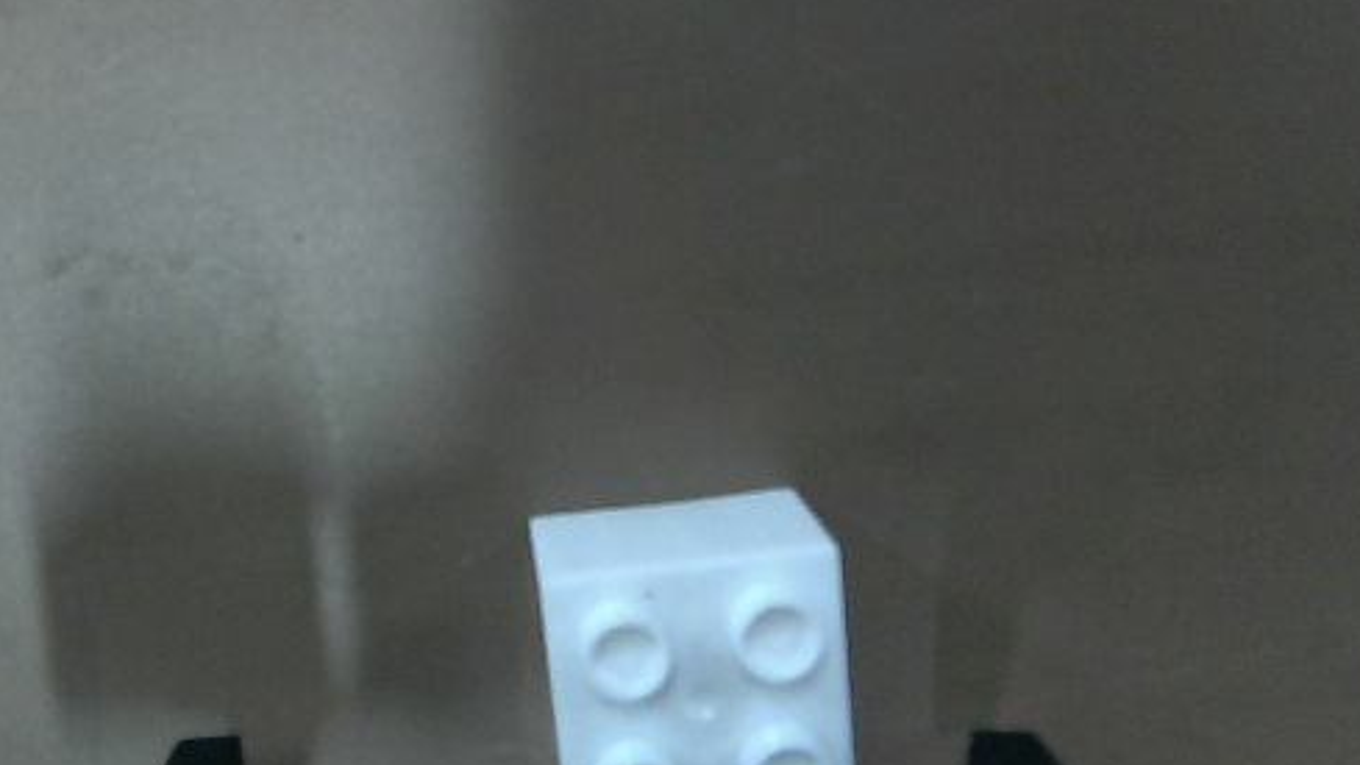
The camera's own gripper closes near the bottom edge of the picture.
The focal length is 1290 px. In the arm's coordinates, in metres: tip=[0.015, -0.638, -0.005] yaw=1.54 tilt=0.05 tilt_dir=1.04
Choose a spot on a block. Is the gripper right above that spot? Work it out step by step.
Block: at (693, 613)
Spot straight below the gripper: (613, 759)
Error right in the image ≈ 0.007 m
Error up in the image ≈ 0.025 m
Image right, in the arm's axes = (cos(yaw), sin(yaw)) = (cos(1.54), sin(1.54)) = (0.031, 1.000)
Image up, in the arm's axes = (-sin(yaw), cos(yaw)) = (-1.000, 0.031)
Move = error right × image right + error up × image up = 0.007 × (0.031, 1.000) + 0.025 × (-1.000, 0.031) = (-0.025, 0.008) m
Goal = tip + move = (0.015, -0.638) + (-0.025, 0.008) = (-0.010, -0.630) m
Distance to move = √((-0.025)² + 0.008²) = 0.026 m
Lined up (within 0.02 m)? 0.026 ≥ 0.02, so no
